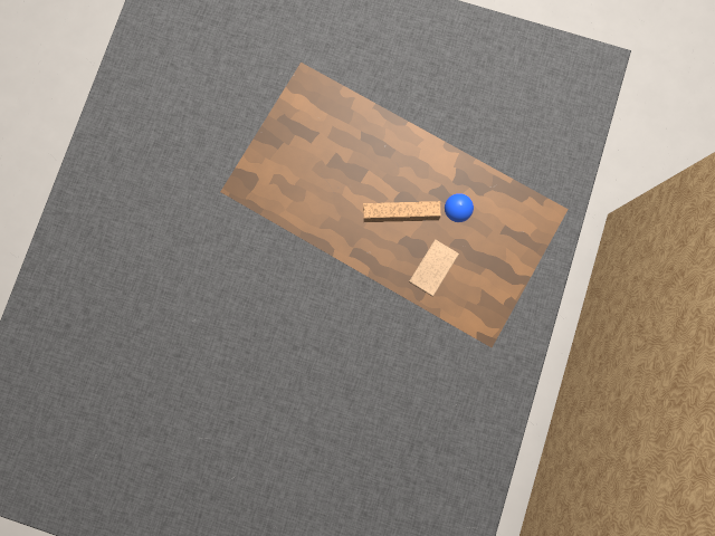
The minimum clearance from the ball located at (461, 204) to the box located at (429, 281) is 3.4 centimeters.
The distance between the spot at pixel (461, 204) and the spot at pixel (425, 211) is 5.0 centimeters.
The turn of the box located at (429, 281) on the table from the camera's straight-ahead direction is 37 degrees.
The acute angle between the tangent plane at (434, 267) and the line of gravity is 90 degrees.
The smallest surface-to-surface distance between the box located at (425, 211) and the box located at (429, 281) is 2.8 centimeters.
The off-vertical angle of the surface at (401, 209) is 90 degrees.
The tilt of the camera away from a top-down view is 8 degrees.
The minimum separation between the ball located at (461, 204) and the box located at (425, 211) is 0.6 centimeters.
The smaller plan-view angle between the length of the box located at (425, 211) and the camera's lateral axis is 2 degrees.
